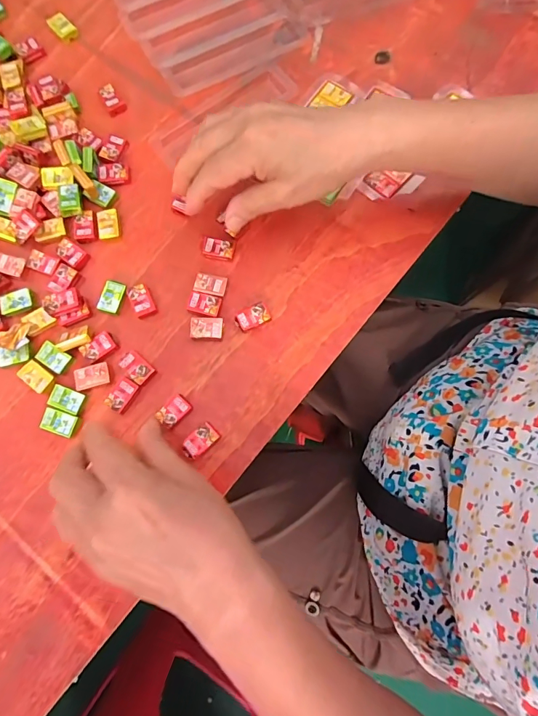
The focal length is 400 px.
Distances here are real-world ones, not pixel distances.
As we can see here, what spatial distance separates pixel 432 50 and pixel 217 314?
324 mm

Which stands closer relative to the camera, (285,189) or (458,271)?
(285,189)

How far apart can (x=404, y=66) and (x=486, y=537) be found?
1.309ft

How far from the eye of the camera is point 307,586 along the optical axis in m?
0.360

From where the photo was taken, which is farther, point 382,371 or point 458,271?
point 458,271

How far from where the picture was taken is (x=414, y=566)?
31.5 centimetres

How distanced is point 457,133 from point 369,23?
21.3 centimetres

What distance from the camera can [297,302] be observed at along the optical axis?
1.081 ft

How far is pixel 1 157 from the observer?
1.093 ft

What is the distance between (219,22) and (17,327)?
1.107ft

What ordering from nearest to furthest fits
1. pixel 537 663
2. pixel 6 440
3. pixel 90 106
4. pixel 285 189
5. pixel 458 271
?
pixel 537 663
pixel 285 189
pixel 6 440
pixel 90 106
pixel 458 271

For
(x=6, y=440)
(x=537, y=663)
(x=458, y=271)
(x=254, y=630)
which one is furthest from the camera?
(x=458, y=271)

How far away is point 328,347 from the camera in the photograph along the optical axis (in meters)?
0.321

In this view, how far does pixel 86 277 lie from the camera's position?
334mm

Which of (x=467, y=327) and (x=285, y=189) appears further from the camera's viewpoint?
(x=467, y=327)

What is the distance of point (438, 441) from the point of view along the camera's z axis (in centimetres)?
31.8

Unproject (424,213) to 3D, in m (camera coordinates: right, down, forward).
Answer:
(0.132, -0.123, 0.343)

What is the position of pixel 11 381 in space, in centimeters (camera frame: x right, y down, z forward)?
(-20.1, 1.8, 31.5)

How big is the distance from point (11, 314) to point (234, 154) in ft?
0.706

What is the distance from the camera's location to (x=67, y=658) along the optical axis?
0.274 metres

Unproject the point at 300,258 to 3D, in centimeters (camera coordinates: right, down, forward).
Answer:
(2.6, -8.3, 33.8)

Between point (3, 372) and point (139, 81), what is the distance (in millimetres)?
285

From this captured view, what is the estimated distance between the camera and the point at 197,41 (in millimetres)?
379
